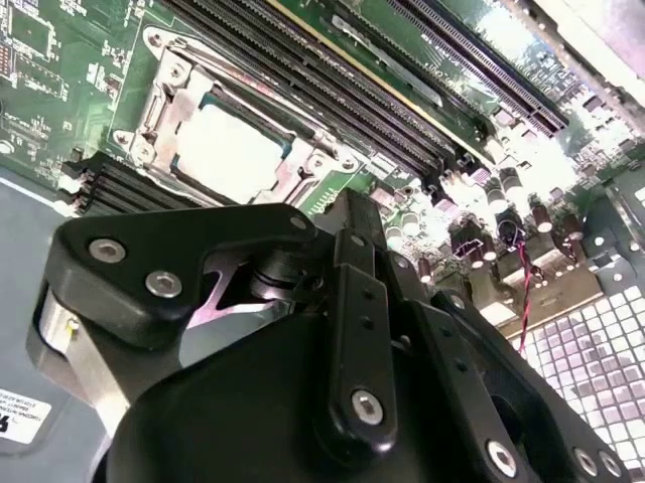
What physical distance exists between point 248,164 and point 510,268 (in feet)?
0.463

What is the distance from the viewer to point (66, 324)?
7.5 cm

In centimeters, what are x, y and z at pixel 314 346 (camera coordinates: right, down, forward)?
(-0.1, 2.2, 8.2)

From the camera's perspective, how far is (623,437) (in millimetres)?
142

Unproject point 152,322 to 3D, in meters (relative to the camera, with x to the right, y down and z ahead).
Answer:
(-0.030, 0.015, 0.070)

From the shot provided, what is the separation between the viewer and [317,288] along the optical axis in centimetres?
11.2

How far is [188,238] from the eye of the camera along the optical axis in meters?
0.089

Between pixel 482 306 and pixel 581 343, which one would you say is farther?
pixel 482 306

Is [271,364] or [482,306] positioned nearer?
[271,364]

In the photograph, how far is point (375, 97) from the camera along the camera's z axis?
0.531 ft

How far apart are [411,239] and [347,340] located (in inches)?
5.72

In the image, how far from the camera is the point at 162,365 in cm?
7.3

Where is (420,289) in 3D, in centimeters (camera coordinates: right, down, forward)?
(3.0, 1.5, 12.1)

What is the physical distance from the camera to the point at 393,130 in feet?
0.546

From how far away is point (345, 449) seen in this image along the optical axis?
6.1 cm

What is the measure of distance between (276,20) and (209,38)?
0.093ft

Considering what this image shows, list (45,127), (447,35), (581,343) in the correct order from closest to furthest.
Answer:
(447,35) → (581,343) → (45,127)

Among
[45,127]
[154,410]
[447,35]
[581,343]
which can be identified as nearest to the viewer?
[154,410]

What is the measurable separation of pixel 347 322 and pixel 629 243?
6.06 inches

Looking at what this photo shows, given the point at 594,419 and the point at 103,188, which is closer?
the point at 594,419

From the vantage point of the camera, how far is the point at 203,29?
14.9cm

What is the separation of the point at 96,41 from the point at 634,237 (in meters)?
0.230

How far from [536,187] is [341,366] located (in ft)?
0.505
